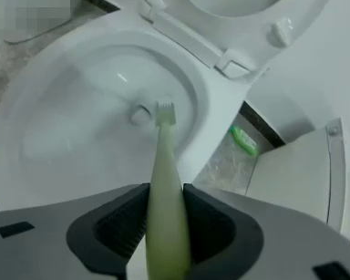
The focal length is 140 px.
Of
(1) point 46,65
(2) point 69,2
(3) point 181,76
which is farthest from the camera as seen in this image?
(2) point 69,2

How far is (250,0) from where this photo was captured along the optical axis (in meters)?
0.168

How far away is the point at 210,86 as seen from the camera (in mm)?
258

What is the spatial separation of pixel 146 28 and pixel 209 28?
14.3 cm

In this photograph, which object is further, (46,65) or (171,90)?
(171,90)

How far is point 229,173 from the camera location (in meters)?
0.659

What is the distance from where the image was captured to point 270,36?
0.180m

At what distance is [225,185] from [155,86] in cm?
54.4

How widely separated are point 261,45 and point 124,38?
29.3cm

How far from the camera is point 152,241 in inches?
3.07

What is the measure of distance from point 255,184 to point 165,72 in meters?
0.673

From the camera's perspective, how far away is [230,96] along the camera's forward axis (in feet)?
0.885

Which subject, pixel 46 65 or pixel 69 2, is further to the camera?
pixel 69 2

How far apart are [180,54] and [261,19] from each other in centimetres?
17.7

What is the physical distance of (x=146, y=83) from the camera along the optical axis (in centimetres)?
37.4

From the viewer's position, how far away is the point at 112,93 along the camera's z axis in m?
0.349

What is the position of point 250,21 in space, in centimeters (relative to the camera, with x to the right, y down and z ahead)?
(14.2, -20.4, 17.2)

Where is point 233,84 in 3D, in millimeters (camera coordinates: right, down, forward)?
(137, -123, 284)

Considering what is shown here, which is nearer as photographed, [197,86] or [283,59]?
[197,86]

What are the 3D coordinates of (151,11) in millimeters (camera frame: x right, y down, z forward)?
(-49, -282, 220)

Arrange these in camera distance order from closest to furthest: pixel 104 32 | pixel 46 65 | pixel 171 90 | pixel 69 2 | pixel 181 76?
pixel 46 65 → pixel 104 32 → pixel 181 76 → pixel 171 90 → pixel 69 2

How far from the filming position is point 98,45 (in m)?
0.221

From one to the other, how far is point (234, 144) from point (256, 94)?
11.52 inches
